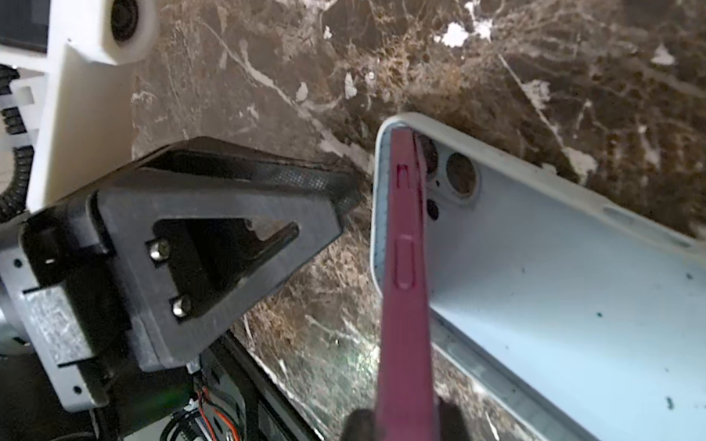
The real-world distance between the spot at [614, 89] and the case seen at [657, 352] is approximately 0.063 m.
The distance between the camera and the spot at [304, 411] comes out to 0.324 m.
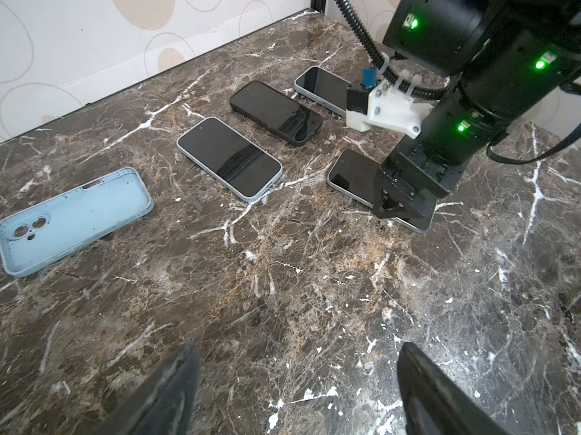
The real-world distance between the spot at [393, 342] and the blue phone case seen at [73, 218] is approximately 0.385 m.
The distance between the camera and the blue phone case seen at [73, 218] comes out to 0.297 m.
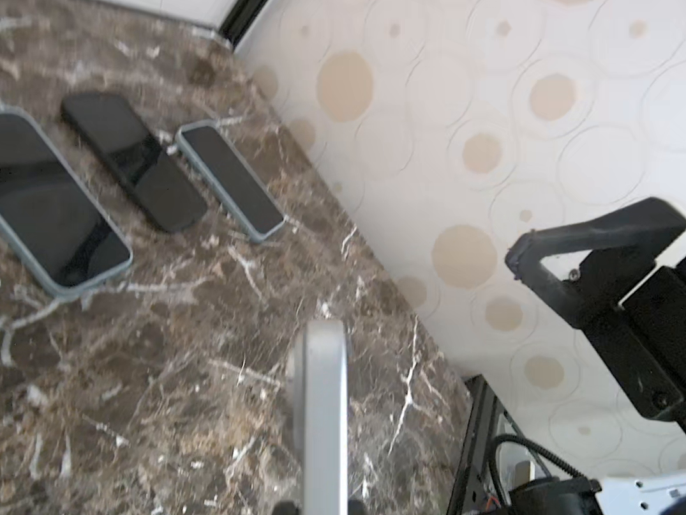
The real-world distance between the phone seen at [323, 427] and the spot at [325, 449] is approximately 0.004 m.
The distance between the camera and the phone seen at [323, 427] comes out to 0.075 m.
